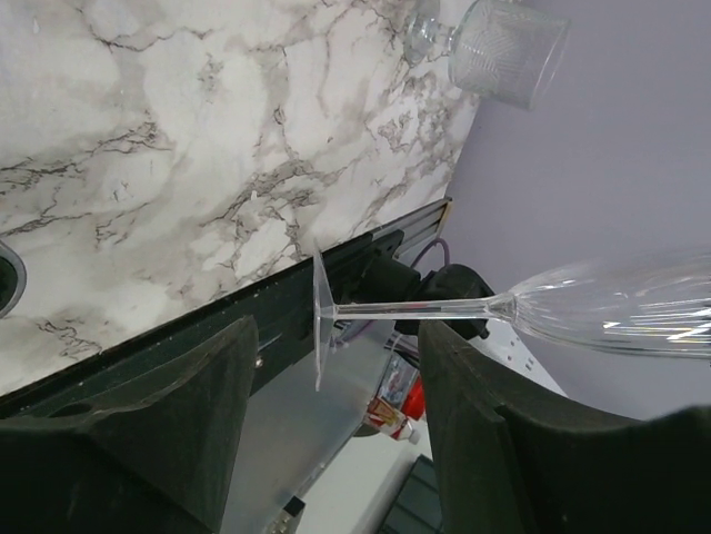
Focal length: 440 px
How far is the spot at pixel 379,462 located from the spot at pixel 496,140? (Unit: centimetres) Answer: 130.9 centimetres
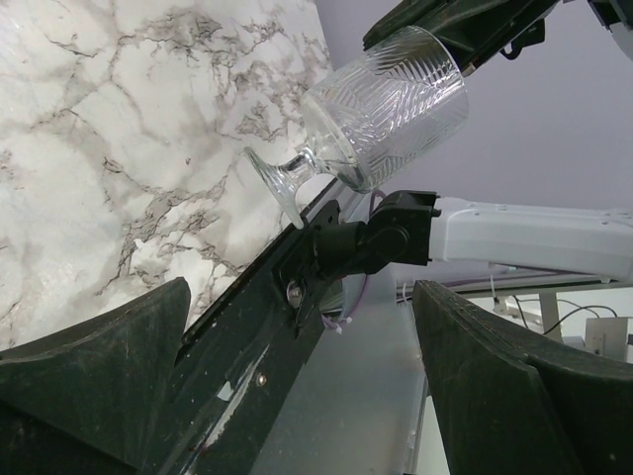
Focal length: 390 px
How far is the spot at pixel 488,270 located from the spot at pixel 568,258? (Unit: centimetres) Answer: 39.5 centimetres
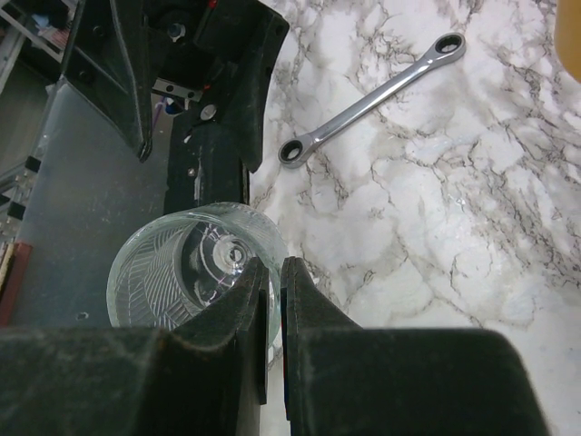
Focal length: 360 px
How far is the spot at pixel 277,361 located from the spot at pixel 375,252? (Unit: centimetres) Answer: 13.4 centimetres
